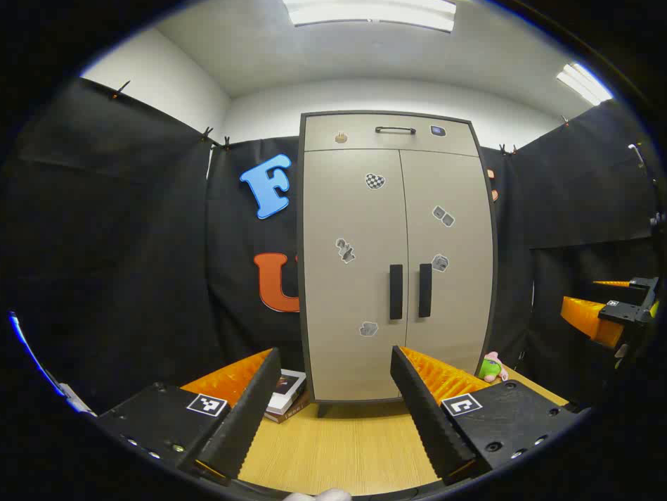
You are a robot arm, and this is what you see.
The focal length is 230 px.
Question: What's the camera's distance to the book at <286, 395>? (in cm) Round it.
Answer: In this image, the depth of the book at <286, 395> is roughly 62 cm.

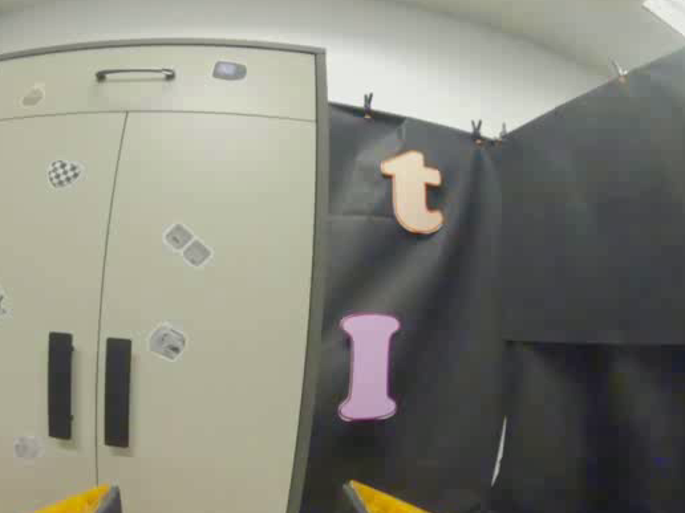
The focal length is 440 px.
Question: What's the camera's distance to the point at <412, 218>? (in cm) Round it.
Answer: In this image, the depth of the point at <412, 218> is roughly 123 cm.

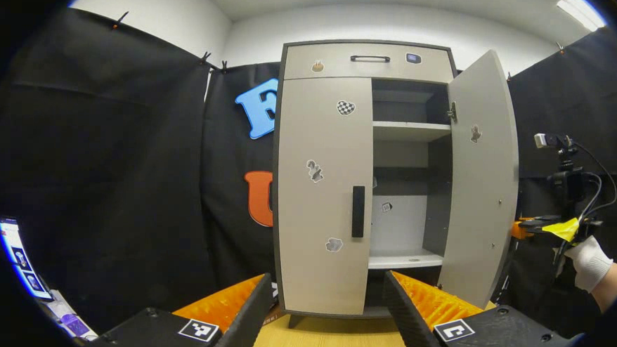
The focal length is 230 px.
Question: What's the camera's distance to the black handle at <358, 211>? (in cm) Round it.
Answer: In this image, the depth of the black handle at <358, 211> is roughly 55 cm.

